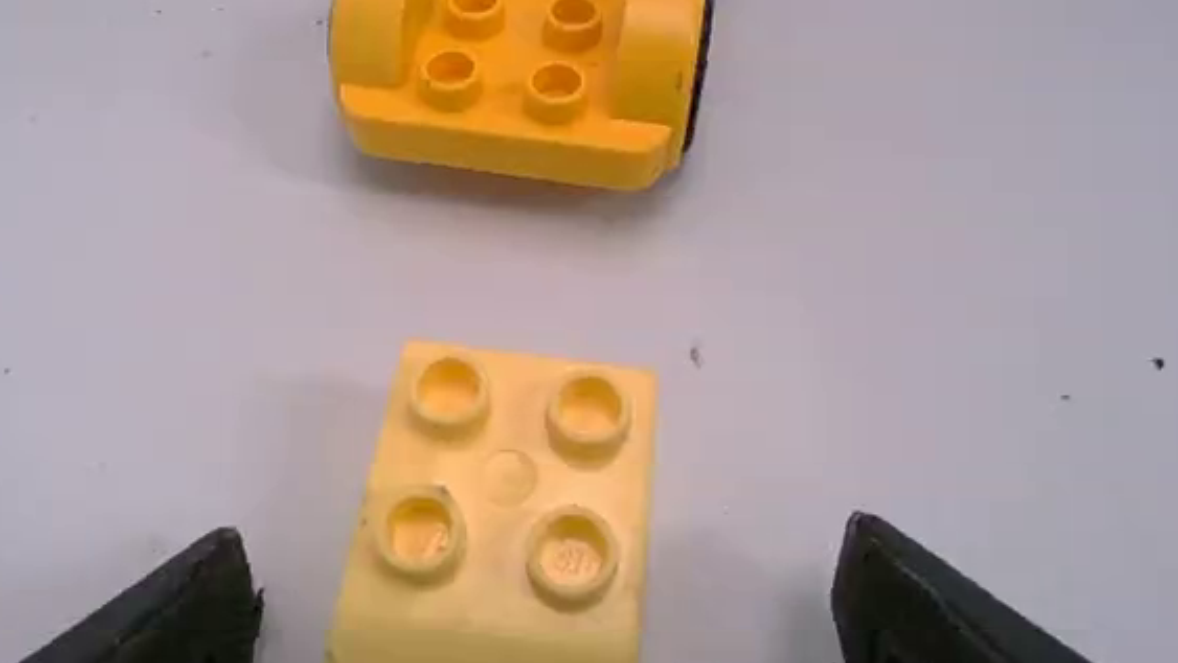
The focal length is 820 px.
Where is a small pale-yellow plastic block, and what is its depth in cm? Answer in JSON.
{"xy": [486, 597], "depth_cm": 8.0}
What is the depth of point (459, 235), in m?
0.134
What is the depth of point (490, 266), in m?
0.131
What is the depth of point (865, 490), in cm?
11.1
